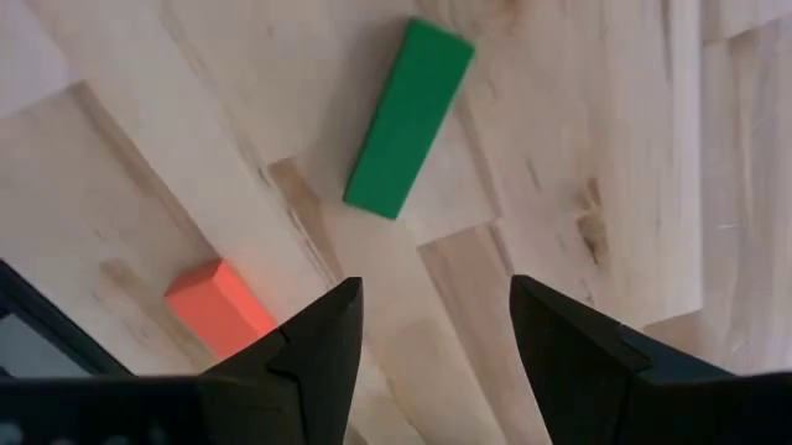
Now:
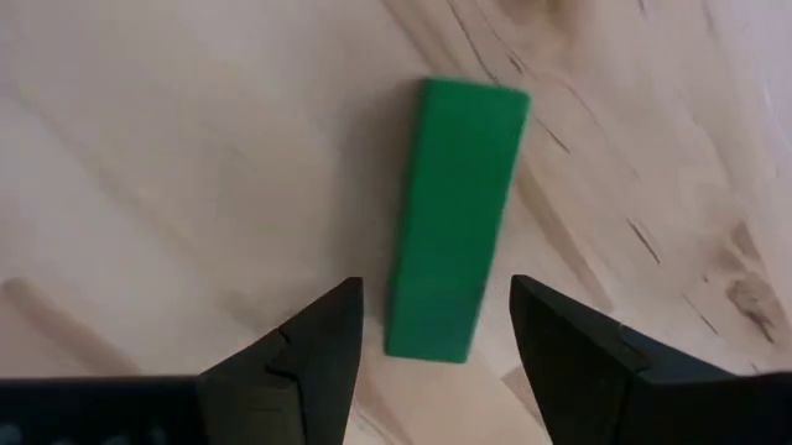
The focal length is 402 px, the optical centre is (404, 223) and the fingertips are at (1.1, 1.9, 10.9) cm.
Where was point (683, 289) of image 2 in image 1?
[550, 214]
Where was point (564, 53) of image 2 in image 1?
[509, 27]
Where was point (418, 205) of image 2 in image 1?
[390, 103]
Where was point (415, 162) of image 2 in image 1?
[393, 73]
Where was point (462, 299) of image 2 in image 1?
[403, 173]
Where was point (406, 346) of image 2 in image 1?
[358, 198]
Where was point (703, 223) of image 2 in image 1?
[571, 170]
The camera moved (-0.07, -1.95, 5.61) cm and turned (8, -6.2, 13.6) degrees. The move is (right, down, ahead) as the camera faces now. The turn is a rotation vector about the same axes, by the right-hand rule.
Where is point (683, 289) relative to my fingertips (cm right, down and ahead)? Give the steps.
Match in image 1: (550, 214)
Lens distortion: small
With the camera's turn undone = (550, 214) rotated by (-8, 6.2, -13.6) degrees = (601, 230)
Shift in x = 601 − 683 = -82 px
Pixels from centre = 601 − 404 = 197 px
Depth = (focal length × move right − pixels from centre × move ahead) ÷ shift = (402 × (-0.07) − 197 × 5.61) ÷ (-82) = (-28.14 − 1105.17) ÷ (-82) = -1133.31 ÷ (-82) = 13.8 cm
Right of the camera ≈ 9.7 cm
Down from the camera ≈ 2.3 cm
From the fingertips = (right, down, depth) − fingertips = (9.7, 2.3, 13.8) − (1.1, 1.9, 10.9) = (8.6, 0.4, 2.9) cm
Would closing now pinch that exact spot? no
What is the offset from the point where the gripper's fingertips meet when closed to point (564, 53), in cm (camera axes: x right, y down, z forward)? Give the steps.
Match in image 1: (509, 27)
Lens distortion: small
With the camera's turn undone = (509, 27) rotated by (-8, 6.2, -13.6) degrees = (507, 65)
Shift in x = 507 − 564 = -57 px
Pixels from centre = 507 − 404 = 103 px
Depth = (focal length × move right − pixels from centre × move ahead) ÷ shift = (402 × (-0.07) − 103 × 5.61) ÷ (-57) = (-28.14 − 577.83) ÷ (-57) = -605.97 ÷ (-57) = 10.6 cm
Right of the camera = (x − centre x) × depth ÷ focal length = (564 − 404) × 10.6 ÷ 402 = 4.2 cm
Down from the camera = (y − centre y) × depth ÷ focal length = (53 − 223) × 10.6 ÷ 402 = -4.5 cm
From the fingertips = (right, down, depth) − fingertips = (4.2, -4.5, 10.6) − (1.1, 1.9, 10.9) = (3.1, -6.4, -0.3) cm
Would closing now pinch that exact spot? no
